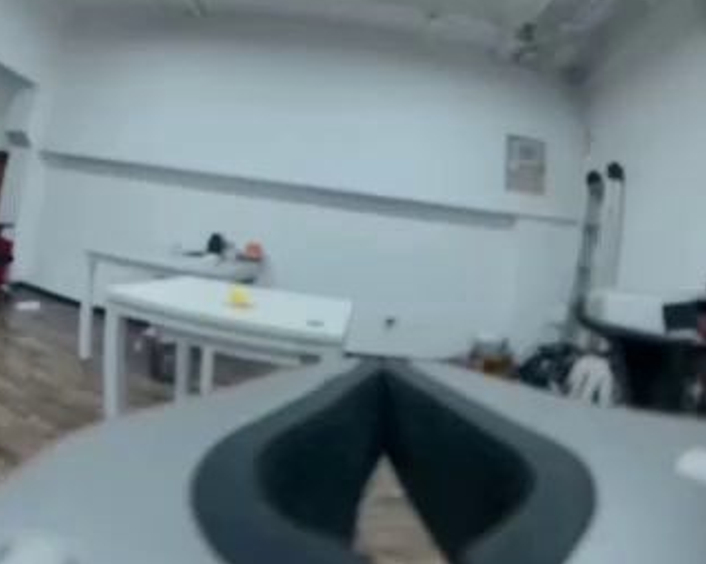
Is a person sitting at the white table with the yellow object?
No, nobody is sitting at that table.
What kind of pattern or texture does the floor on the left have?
Brown wood grain
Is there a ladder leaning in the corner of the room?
Yes, a ladder is leaning in the corner on the right.
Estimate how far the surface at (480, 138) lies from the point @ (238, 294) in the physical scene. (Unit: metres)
approximately 2.57 m
